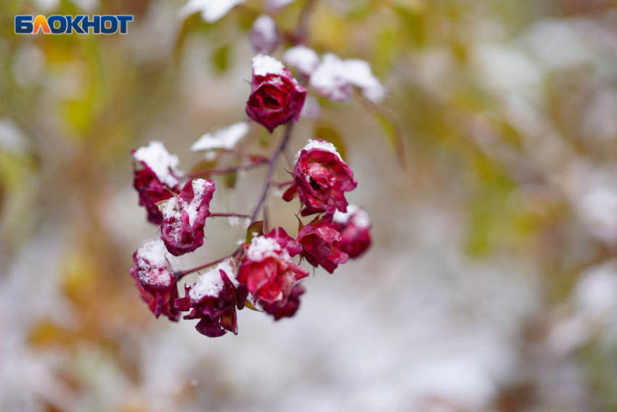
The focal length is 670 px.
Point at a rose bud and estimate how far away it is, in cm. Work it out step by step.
Position in the image: (155, 279)
Opposite edges: (146, 241), (170, 320)
Span in pixels = √((170 - 146)² + (320 - 241)²) = 83 px
True span ≈ 3.4 cm
Depth = focal length · true span / span in pixels = 670 · 3.4 / 83 = 27.4 cm
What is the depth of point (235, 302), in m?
0.267
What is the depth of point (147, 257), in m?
0.278
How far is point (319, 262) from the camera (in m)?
0.268
